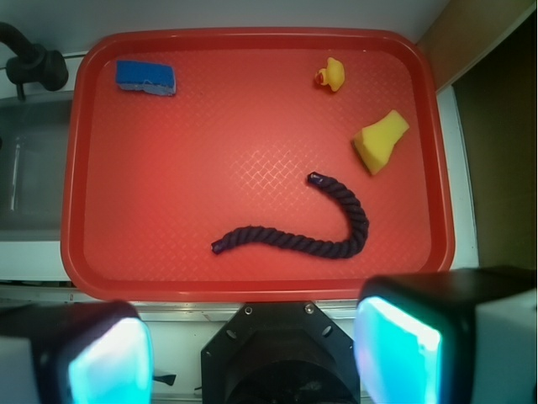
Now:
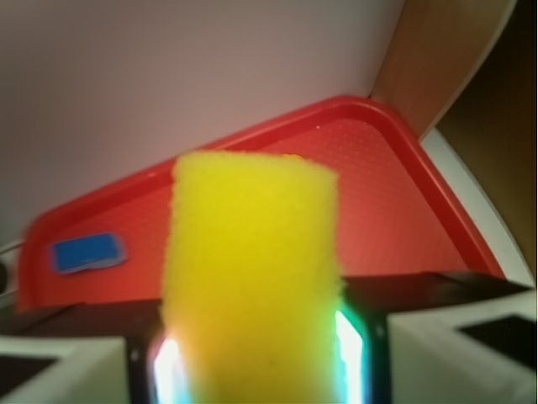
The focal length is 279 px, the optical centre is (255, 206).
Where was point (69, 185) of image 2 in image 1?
[149, 16]
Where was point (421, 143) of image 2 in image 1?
[437, 95]
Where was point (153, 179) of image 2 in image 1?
[217, 38]
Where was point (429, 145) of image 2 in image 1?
[442, 99]
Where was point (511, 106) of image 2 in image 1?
[512, 88]
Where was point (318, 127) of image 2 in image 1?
[364, 51]
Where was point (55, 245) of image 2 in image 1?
[119, 62]
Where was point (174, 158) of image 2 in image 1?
[240, 27]
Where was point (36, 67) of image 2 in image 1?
out of view
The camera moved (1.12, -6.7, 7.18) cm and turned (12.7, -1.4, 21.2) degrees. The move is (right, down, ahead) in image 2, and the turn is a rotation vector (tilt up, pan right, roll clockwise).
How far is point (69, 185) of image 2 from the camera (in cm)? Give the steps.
Match in image 1: (149, 16)
Lens distortion: too large to triangulate
Depth: about 25.3 cm
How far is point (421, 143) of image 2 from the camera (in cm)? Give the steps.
Match in image 1: (437, 95)
Lens distortion: too large to triangulate
Depth: about 26.7 cm
